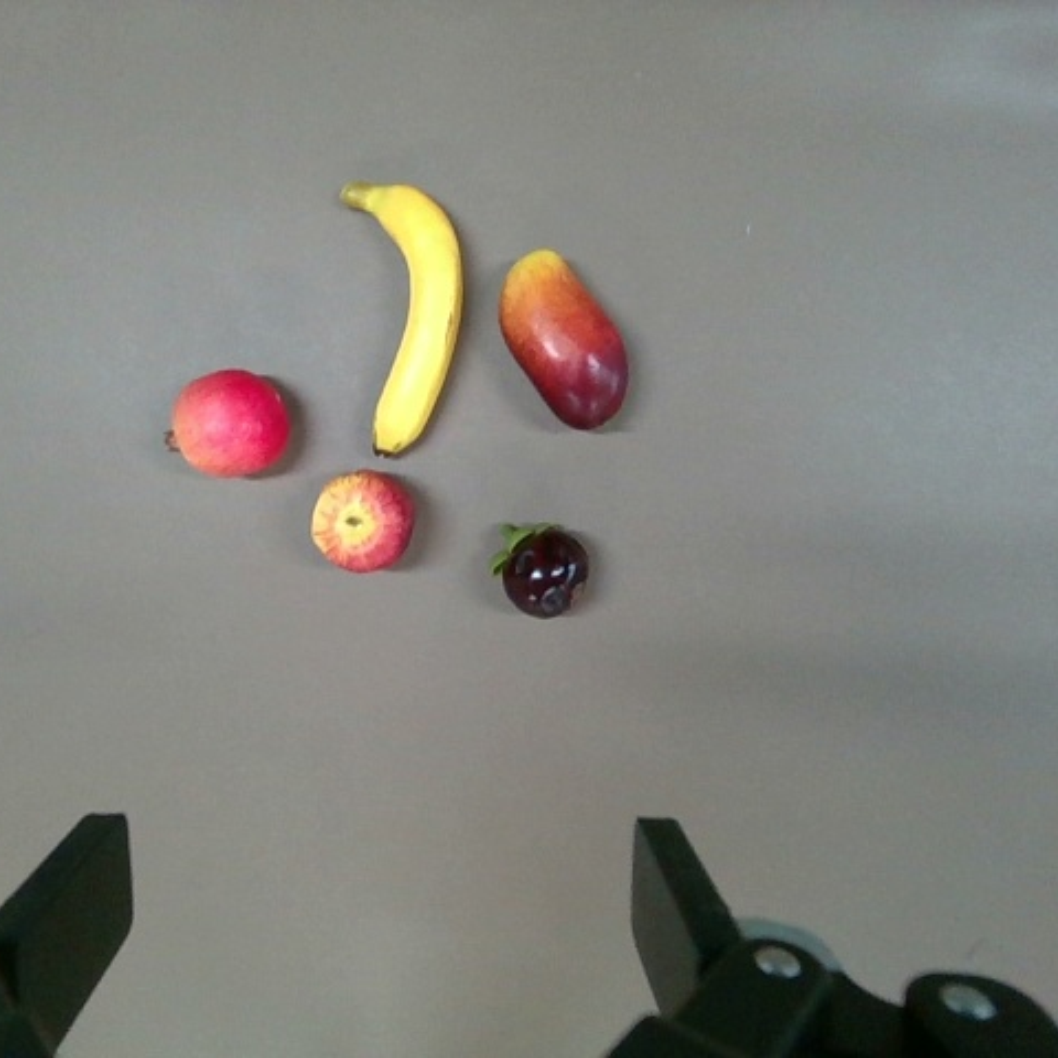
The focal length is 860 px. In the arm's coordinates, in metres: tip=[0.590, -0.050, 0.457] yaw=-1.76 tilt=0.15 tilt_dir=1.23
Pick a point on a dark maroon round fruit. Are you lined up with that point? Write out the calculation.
Dark maroon round fruit: pixel (543, 563)
Where the gripper would land: (510, 588)
Gap right in the image ~ 0.022 m
Gap up in the image ~ 0.017 m
Image right, in the arm's axes = (cos(yaw), sin(yaw)) = (cos(-1.76), sin(-1.76)) = (-0.188, -0.982)
Image up, in the arm's axes = (-sin(yaw), cos(yaw)) = (0.982, -0.188)
Move = gap right * image right + gap up * image up = 0.022 * (-0.188, -0.982) + 0.017 * (0.982, -0.188) = (0.013, -0.025) m
Goal = tip + move = (0.590, -0.050) + (0.013, -0.025) = (0.603, -0.075) m
Distance to move = sqrt(0.013**2 + (-0.025)**2) = 0.028 m
Lined up (within 0.02 m)? 0.028 >= 0.02, so no
